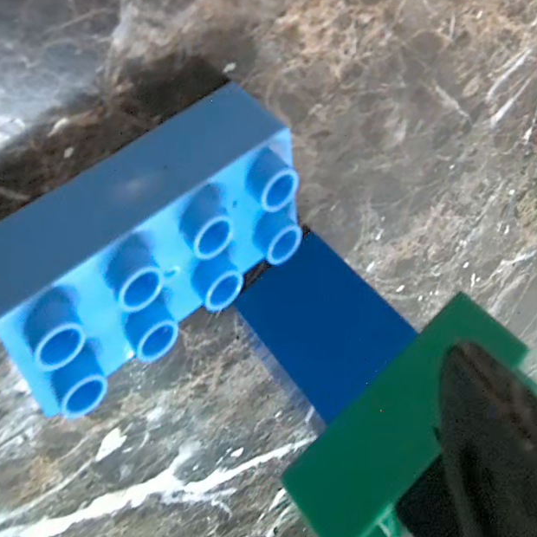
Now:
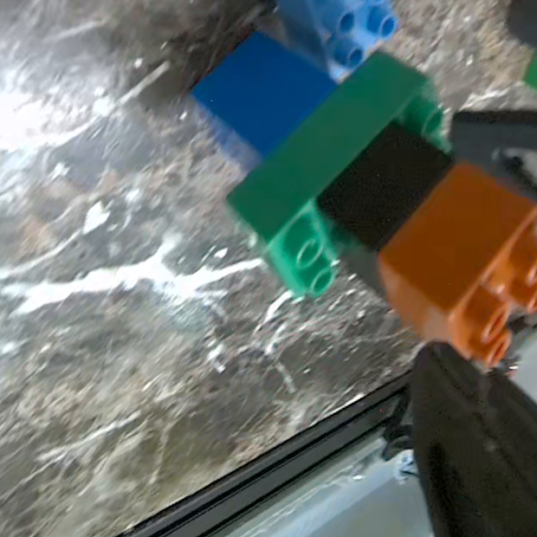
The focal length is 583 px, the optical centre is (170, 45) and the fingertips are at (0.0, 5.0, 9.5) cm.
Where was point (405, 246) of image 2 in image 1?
out of view
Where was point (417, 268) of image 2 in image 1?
out of view
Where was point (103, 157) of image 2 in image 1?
[129, 382]
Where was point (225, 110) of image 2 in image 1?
[278, 340]
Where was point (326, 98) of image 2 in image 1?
[402, 349]
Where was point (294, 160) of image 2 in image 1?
[366, 433]
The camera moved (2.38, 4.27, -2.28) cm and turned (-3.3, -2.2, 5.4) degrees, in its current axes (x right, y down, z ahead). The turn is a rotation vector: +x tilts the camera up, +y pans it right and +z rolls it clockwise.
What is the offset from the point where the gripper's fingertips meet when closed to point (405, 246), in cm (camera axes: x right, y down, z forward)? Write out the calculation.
Match in image 1: out of view, so can't triangulate
Depth by eye ≈ 13.4 cm
Right of the camera ≈ 5.4 cm
Down from the camera ≈ 4.3 cm
From the fingertips = (right, down, depth) - fingertips = (5.4, 4.3, 13.4) - (0.0, 5.0, 9.5) = (5.4, -0.7, 3.9) cm
Between the fingers? no
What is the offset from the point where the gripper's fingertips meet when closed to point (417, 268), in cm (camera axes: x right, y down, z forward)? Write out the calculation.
Match in image 1: out of view, so can't triangulate
Depth by eye ≈ 13.0 cm
Right of the camera ≈ 5.5 cm
Down from the camera ≈ 4.7 cm
From the fingertips = (right, down, depth) - fingertips = (5.5, 4.7, 13.0) - (0.0, 5.0, 9.5) = (5.5, -0.3, 3.5) cm
Between the fingers? no
